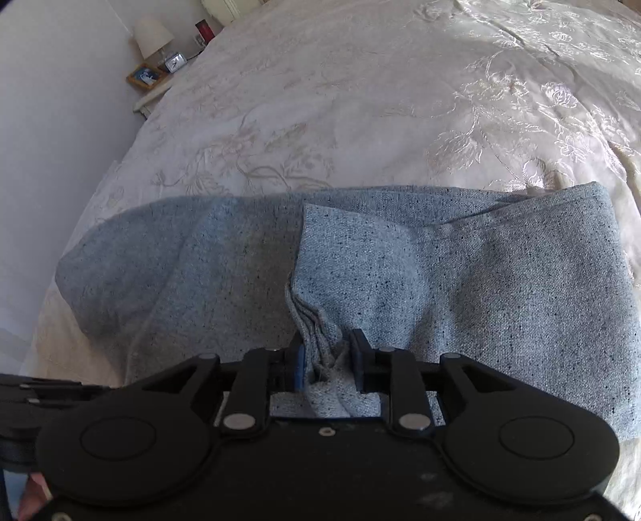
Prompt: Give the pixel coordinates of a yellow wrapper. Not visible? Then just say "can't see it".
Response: can't see it

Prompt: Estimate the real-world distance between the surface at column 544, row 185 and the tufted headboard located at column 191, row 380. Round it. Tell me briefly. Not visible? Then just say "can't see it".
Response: can't see it

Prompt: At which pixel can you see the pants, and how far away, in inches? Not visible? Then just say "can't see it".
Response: column 521, row 289, 6 in

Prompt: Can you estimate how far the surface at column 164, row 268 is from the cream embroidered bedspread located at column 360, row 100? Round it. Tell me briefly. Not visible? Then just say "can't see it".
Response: Roughly 11 in in a straight line.

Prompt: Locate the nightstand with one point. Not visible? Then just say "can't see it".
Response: column 146, row 102

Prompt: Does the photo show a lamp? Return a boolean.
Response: True

